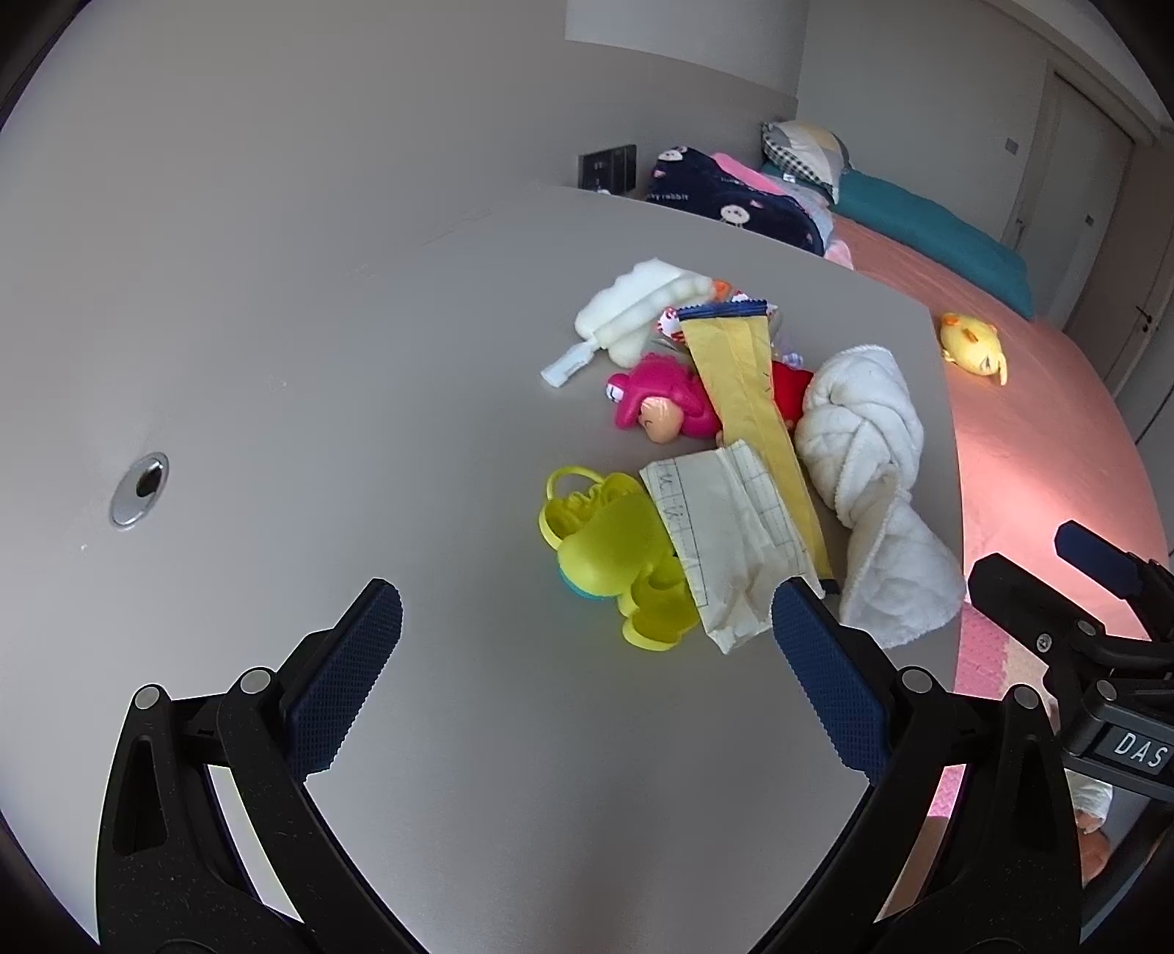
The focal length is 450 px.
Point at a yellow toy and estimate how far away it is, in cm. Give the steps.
Location: (610, 544)
Endpoints: (566, 583), (667, 532)
Size in pixels = √((667 - 566)² + (583 - 532)²) = 113 px
Physical size ≈ 4.0 cm
Distance = focal length · physical size / size in pixels = 450 · 4.0 / 113 = 15.9 cm
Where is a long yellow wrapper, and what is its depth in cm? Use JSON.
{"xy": [749, 390], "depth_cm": 19.2}
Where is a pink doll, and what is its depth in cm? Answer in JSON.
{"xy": [661, 404], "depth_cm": 20.3}
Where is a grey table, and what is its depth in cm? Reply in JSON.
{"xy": [367, 331], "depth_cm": 28.6}
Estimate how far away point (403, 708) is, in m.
0.139
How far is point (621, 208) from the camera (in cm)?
46.5
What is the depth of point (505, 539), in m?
0.188
